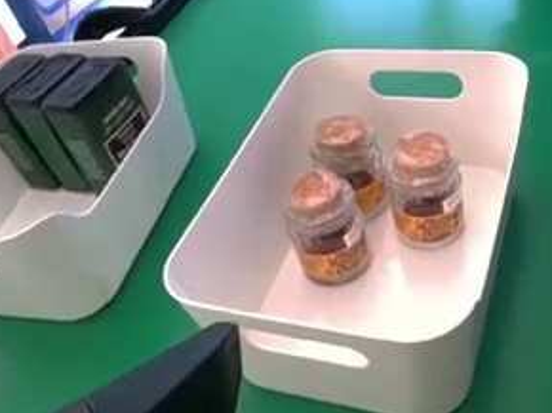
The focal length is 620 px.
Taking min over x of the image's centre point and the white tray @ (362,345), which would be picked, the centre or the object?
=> the centre
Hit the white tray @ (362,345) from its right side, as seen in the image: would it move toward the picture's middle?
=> yes
